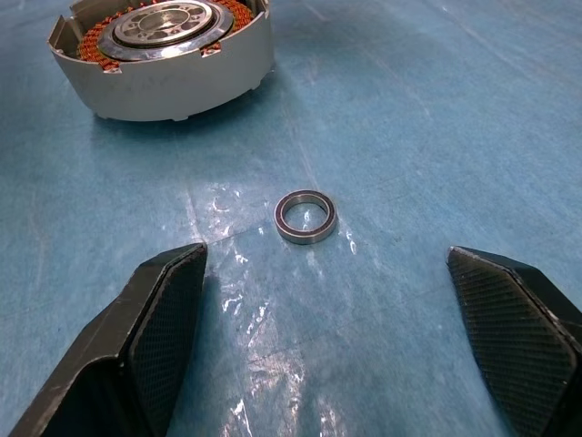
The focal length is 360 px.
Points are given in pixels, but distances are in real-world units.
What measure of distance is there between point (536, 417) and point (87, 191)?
15.0cm

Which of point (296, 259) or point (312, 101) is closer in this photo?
point (296, 259)

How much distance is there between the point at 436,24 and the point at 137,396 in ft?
0.755

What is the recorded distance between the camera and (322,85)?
0.556ft

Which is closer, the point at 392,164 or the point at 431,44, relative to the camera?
the point at 392,164

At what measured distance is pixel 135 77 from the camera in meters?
0.127

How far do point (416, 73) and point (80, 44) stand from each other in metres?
0.155

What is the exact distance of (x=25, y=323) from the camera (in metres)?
0.106

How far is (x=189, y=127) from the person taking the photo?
0.158 meters

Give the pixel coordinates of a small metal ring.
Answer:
(306, 216)

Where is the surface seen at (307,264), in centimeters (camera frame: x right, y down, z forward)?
(0.7, 1.3, 10.9)

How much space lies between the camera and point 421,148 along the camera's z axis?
13.7 centimetres

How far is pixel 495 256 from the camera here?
0.087 m

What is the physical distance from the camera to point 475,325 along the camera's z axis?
0.281ft

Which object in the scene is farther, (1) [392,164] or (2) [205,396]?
(1) [392,164]

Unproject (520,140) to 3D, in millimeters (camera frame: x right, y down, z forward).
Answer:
(91, -31, 135)

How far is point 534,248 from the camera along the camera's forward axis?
106 mm

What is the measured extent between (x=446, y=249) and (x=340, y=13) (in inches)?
7.03
